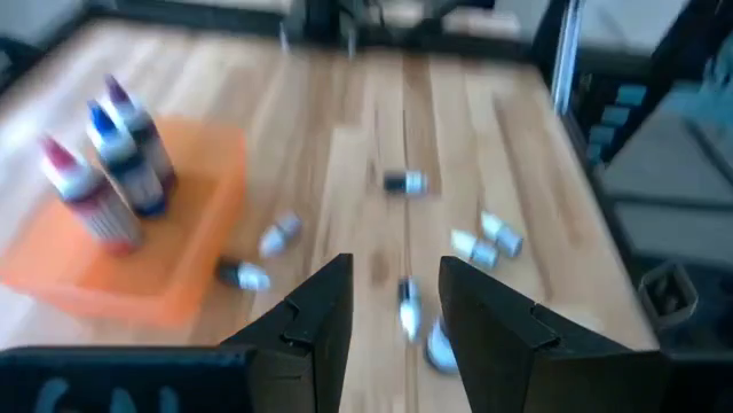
Input: Given the gripper's current pointing direction, how far ahead of the fingertips is the pink-capped bottle at 89,196?
a. 17.4 centimeters b. 26.1 centimeters c. 11.6 centimeters d. 39.3 centimeters
Output: a
Input: Estimate the distance from the fingertips to the orange tray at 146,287.
a. 30.0 centimeters b. 13.8 centimeters c. 65.1 centimeters d. 141.1 centimeters
Output: a
Input: if the hand moves 10 centimeters straight ahead, does it still fall short of the blue-capped bottle at 131,171
a. Yes b. No
Output: a
Input: Relative to the hand, does the pink-capped bottle at 89,196 fall on the left or right?
a. right b. left
Output: b
